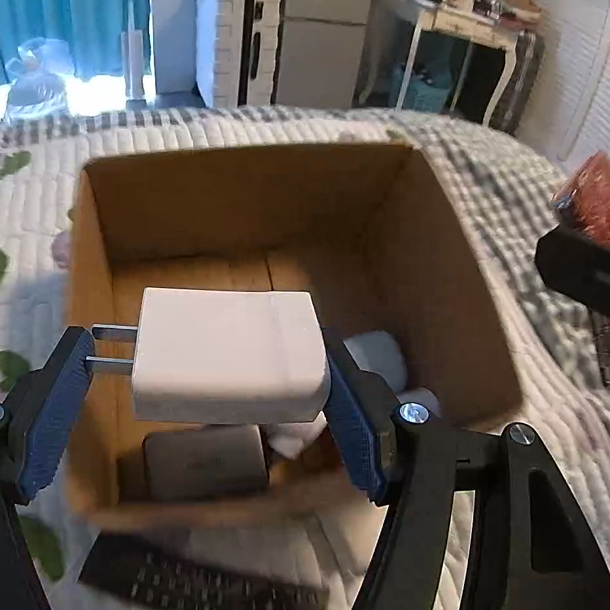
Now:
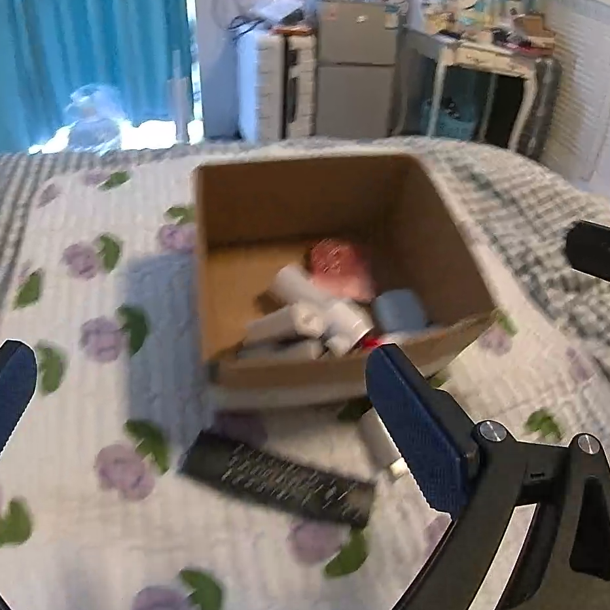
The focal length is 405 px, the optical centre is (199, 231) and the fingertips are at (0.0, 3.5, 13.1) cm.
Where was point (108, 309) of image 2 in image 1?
out of view
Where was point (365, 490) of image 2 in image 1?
[316, 600]
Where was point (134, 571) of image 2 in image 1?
out of view
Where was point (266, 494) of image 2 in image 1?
out of view
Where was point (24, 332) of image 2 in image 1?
out of view
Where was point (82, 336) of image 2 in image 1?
out of view
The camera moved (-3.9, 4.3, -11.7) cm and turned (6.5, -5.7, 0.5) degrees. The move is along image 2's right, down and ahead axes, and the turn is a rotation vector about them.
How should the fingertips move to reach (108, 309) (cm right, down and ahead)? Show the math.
Same point in image 1: out of view, so can't triangulate
Depth by eye: about 35.9 cm
Right of the camera: about -8.4 cm
Down from the camera: about 7.2 cm
From the fingertips = (right, down, depth) - fingertips = (-8.4, 7.2, 35.9) - (0.0, 3.5, 13.1) = (-8.4, 3.7, 22.8) cm
If I closed now, would that point be between the fingertips? no
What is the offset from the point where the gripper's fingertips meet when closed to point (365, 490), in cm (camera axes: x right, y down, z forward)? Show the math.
Same point in image 1: (316, 600)
Lens distortion: too large to triangulate
Depth by eye: about 24.4 cm
Right of the camera: about 12.7 cm
Down from the camera: about 19.9 cm
From the fingertips = (right, down, depth) - fingertips = (12.7, 19.9, 24.4) - (0.0, 3.5, 13.1) = (12.7, 16.4, 11.3) cm
If I closed now, would that point be between the fingertips? no
